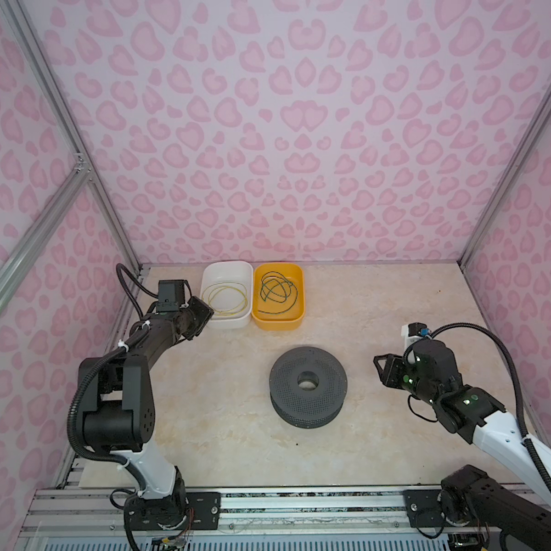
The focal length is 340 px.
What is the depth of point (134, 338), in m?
0.592
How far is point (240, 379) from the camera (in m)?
0.956
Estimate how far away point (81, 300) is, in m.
0.966
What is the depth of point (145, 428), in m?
0.497
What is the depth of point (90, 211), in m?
1.006
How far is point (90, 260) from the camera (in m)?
1.009
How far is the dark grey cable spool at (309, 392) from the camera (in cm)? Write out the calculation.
Actual size ≈ 17.9 cm
Opposite edges: (309, 357), (309, 428)
Size in pixels = 428 - 357 = 71 px
Distance = focal length × actual size / size in pixels = 340 × 17.9 / 71 = 85.7 cm
